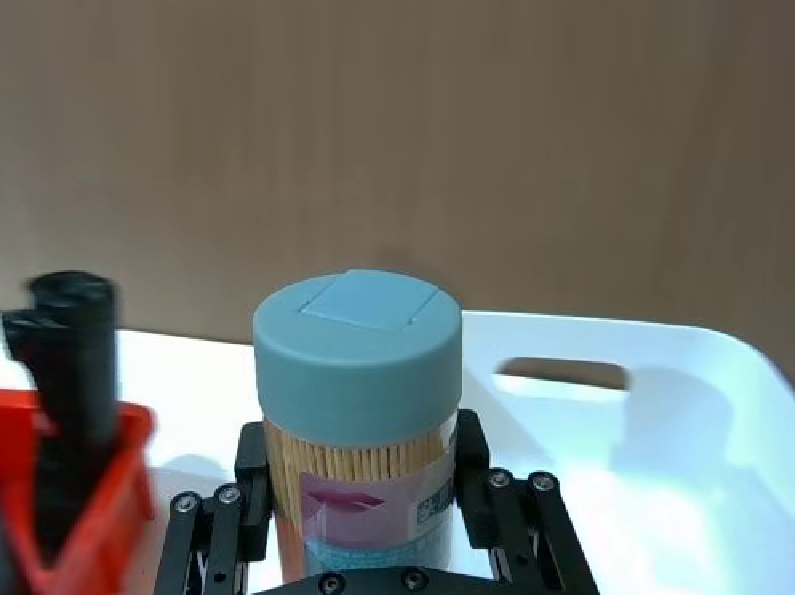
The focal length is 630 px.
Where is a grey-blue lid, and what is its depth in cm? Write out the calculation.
Position in the image: (357, 349)
Endpoints: (256, 358), (461, 358)
Apparent size = 461 - 256 = 205 px
True size: about 4.2 cm
Distance = focal length * true size / apparent size = 630 * 4.2 / 205 = 12.9 cm
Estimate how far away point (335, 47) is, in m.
0.408
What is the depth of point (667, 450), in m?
0.384
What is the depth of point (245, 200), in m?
0.476
